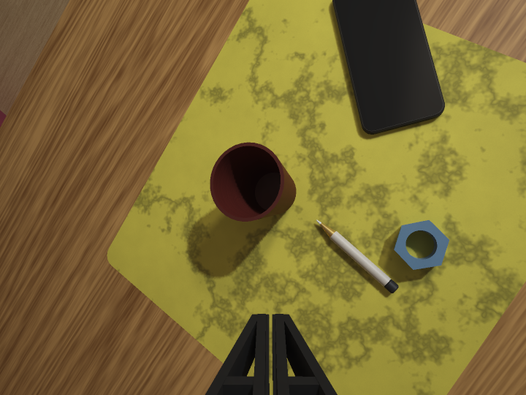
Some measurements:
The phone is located 30.5 cm from the end effector's fingertips.
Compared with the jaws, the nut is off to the right.
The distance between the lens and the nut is 30.3 cm.
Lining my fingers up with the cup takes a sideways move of 1.9 cm to the left.
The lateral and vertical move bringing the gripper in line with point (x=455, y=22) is 17.1 cm to the right and 14.6 cm up.
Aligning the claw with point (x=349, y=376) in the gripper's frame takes 7.4 cm to the right and 17.1 cm down.
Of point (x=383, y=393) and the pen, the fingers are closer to the pen.
